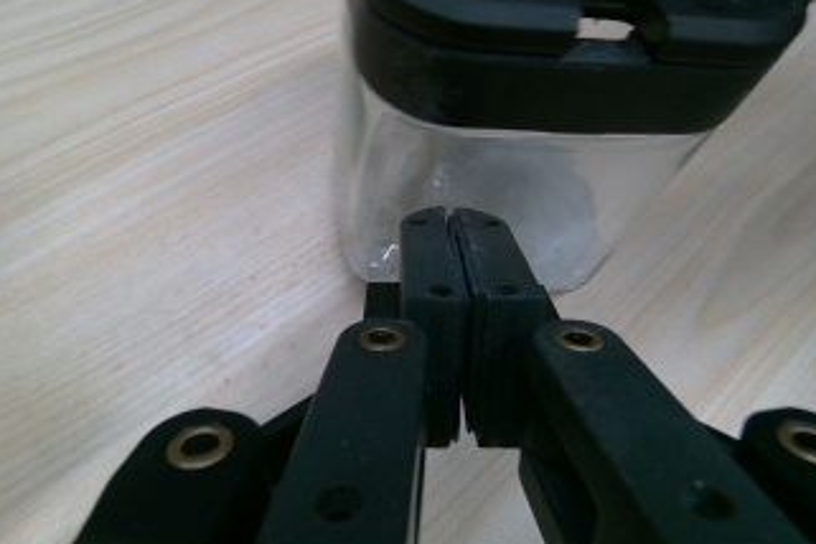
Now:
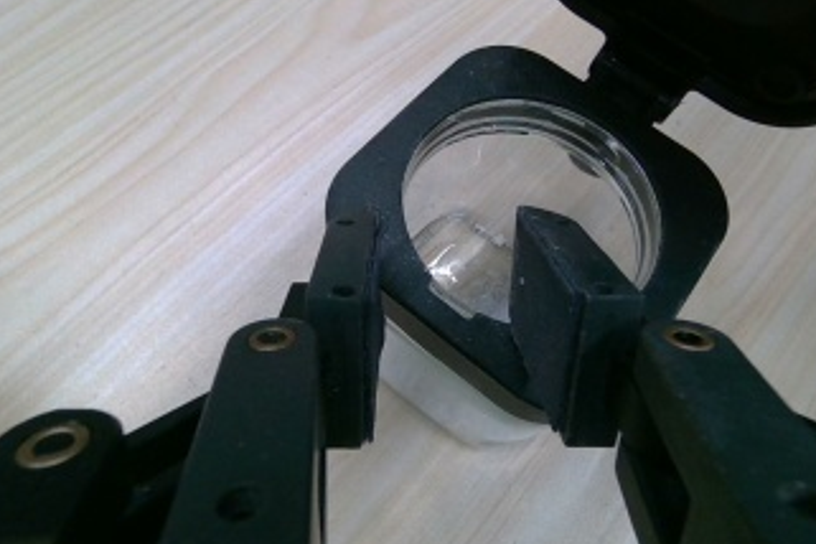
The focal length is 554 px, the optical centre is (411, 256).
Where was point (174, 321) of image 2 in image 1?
[155, 184]
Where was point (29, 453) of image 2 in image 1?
on the gripper
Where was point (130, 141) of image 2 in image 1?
[148, 16]
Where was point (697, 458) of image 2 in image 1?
on the gripper
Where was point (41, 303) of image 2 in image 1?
[9, 144]
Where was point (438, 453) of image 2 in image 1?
hidden
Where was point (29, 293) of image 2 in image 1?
out of view
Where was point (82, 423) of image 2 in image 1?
on the gripper
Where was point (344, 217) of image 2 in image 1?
on the gripper
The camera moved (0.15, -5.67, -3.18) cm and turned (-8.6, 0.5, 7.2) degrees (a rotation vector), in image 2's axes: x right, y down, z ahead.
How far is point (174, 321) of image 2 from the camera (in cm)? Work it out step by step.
In image 1: (155, 184)
Lens distortion: small
Without the rotation = (155, 184) rotated by (8.6, -0.5, -7.2) degrees = (130, 131)
Shift in y = 131 − 321 = -190 px
Pixels from centre = 131 − 256 = -125 px
Depth = (focal length × move down − pixels from centre × move ahead) ÷ shift = (554 × (-5.67) − (-125) × (-3.18)) ÷ (-190) = (-3141.18 − 397.5) ÷ (-190) = -3538.68 ÷ (-190) = 18.6 cm
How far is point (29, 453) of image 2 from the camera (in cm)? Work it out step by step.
In image 1: it moves with the camera, so can't triangulate
Estimated depth ≈ 5.6 cm
